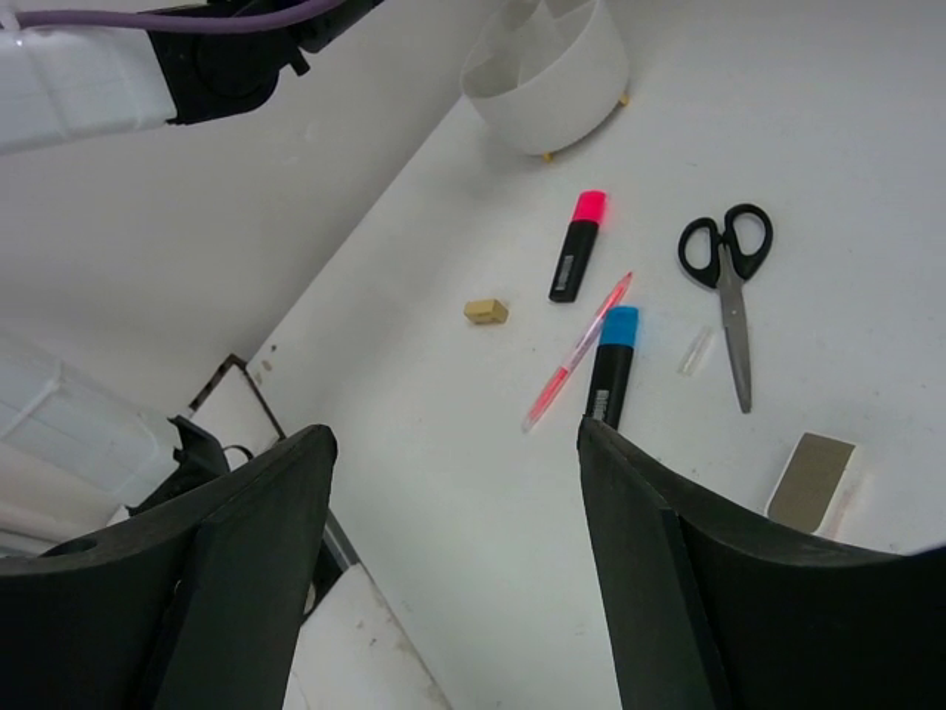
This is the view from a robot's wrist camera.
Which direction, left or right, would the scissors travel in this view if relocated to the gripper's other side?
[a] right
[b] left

b

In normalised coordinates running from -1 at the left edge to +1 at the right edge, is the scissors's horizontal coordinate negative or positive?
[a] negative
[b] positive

b

